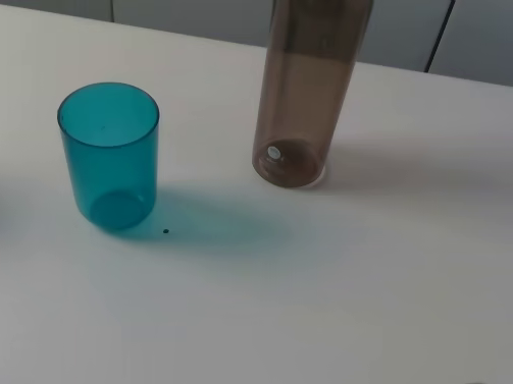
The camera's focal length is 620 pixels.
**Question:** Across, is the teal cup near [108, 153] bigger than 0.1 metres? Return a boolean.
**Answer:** false

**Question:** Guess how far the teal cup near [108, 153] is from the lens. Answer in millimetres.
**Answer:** ~412 millimetres

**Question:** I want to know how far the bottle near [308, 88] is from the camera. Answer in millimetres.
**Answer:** ~446 millimetres

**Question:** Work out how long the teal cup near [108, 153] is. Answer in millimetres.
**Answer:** ~111 millimetres

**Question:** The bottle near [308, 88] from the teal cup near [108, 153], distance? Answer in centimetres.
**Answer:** ~15.2 centimetres

